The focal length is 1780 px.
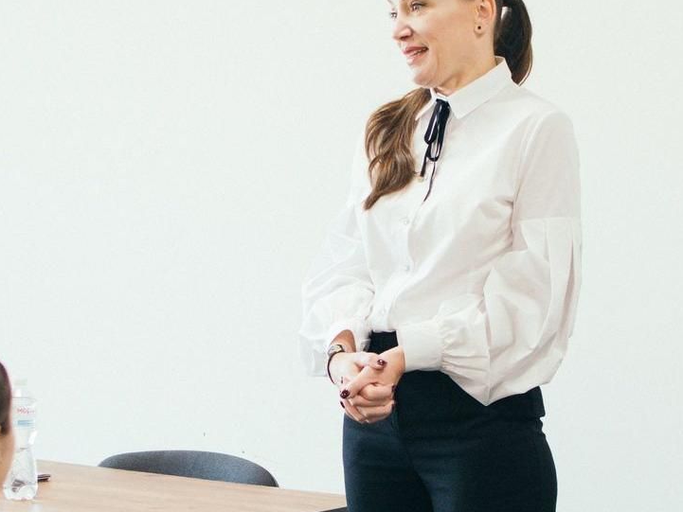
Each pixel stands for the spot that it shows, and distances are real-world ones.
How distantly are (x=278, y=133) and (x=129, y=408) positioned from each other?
35.7 inches

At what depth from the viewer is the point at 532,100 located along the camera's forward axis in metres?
2.98

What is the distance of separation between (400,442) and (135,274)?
2.13 metres

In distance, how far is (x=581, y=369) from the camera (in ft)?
13.4

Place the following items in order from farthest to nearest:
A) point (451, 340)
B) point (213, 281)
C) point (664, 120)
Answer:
point (213, 281) → point (664, 120) → point (451, 340)

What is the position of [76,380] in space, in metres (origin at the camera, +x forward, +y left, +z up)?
(4.98, 0.75, -0.35)

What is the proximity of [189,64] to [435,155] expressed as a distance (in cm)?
185

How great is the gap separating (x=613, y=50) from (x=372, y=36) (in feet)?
2.17

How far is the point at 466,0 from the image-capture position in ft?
9.76

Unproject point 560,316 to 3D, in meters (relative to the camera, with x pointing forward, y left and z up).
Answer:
(2.88, -0.35, -0.10)

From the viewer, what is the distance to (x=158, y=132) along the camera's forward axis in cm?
481

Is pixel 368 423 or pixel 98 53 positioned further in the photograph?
pixel 98 53

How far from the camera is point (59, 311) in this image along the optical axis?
502 centimetres

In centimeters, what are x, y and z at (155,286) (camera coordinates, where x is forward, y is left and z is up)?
(484, 51, -8)

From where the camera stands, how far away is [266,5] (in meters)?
4.61

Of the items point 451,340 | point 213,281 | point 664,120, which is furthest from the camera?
point 213,281

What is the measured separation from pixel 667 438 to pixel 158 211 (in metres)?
1.58

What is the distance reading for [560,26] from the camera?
4115 millimetres

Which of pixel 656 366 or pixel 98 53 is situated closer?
pixel 656 366

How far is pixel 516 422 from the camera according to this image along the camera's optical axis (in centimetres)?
287

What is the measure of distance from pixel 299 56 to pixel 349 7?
0.61 ft

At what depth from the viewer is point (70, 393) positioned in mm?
4990

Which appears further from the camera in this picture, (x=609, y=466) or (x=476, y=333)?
(x=609, y=466)
